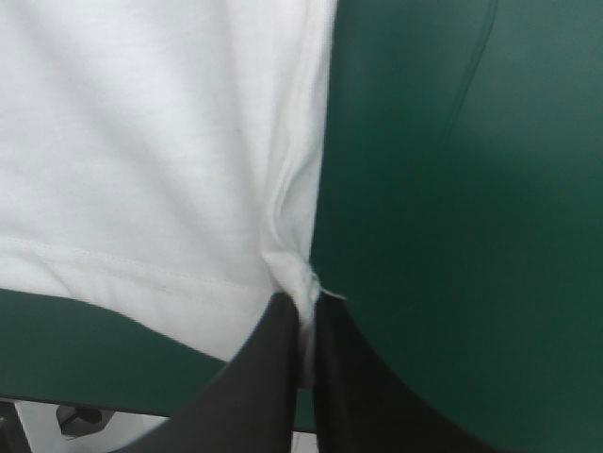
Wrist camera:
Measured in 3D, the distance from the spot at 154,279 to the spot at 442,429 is 11.9 cm.
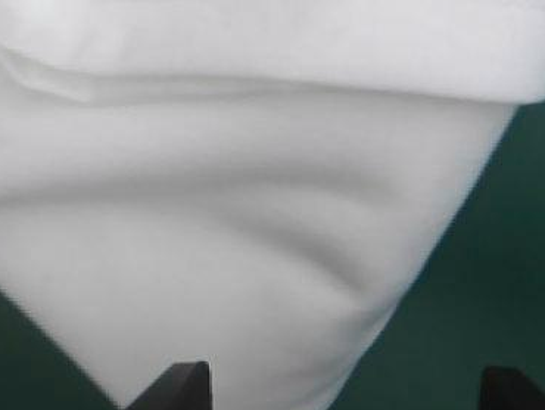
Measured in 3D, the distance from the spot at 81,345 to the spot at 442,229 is 10.1 cm.
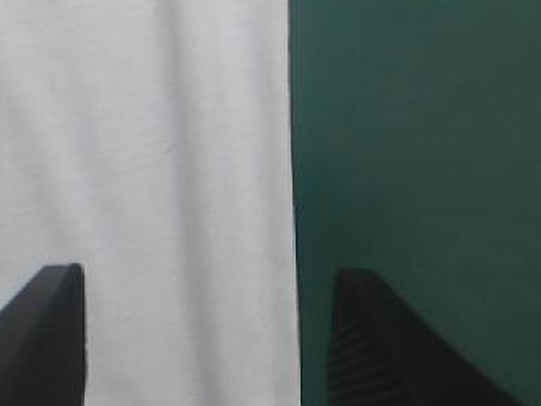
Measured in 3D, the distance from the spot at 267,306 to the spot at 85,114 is 10.4 cm.
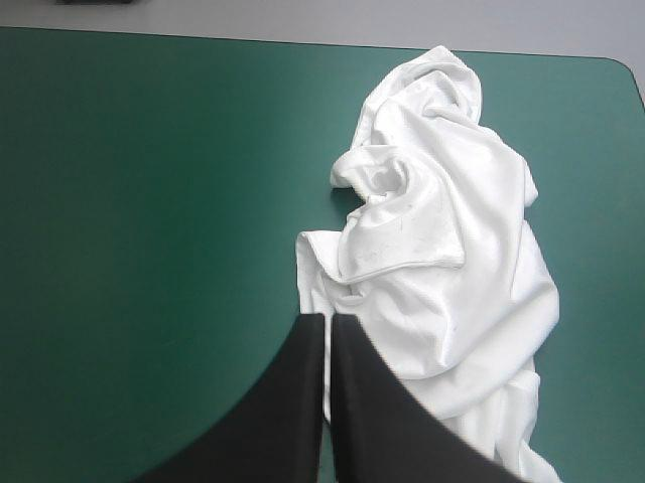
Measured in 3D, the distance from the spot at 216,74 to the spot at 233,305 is 33.9 cm.
